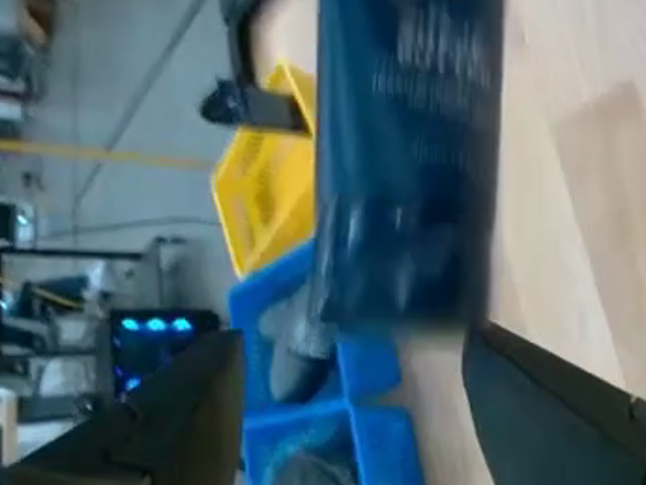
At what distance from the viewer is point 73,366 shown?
2.882m

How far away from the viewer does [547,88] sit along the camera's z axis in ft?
1.100

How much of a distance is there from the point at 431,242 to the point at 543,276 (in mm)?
247

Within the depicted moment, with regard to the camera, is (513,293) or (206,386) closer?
(206,386)

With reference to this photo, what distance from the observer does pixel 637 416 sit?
0.072m

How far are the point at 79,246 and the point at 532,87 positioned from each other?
163.41 inches

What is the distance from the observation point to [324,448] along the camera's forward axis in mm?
417

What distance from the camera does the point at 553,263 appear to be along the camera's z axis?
32.7cm

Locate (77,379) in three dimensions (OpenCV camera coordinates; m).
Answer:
(-1.187, 0.660, 2.875)

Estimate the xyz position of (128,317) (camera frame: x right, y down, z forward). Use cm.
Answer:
(-82.3, 31.5, 252.3)

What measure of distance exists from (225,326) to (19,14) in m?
4.430

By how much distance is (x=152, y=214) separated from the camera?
354.5 cm

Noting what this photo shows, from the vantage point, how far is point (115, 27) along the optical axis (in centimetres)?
446.2

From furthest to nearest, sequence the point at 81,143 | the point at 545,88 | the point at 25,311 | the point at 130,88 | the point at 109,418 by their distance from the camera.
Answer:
the point at 81,143, the point at 130,88, the point at 25,311, the point at 545,88, the point at 109,418

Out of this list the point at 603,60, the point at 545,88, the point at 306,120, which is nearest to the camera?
the point at 603,60

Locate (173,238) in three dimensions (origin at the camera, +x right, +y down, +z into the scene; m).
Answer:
(-0.806, -0.020, 3.220)

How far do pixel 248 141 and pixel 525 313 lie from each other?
0.299m

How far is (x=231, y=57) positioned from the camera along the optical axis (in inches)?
25.16

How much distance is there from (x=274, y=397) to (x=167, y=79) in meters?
3.282

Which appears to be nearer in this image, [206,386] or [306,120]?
[206,386]

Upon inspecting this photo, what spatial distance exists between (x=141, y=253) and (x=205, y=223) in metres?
0.569

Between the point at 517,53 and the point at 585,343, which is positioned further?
the point at 517,53

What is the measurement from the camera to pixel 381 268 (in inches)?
4.09
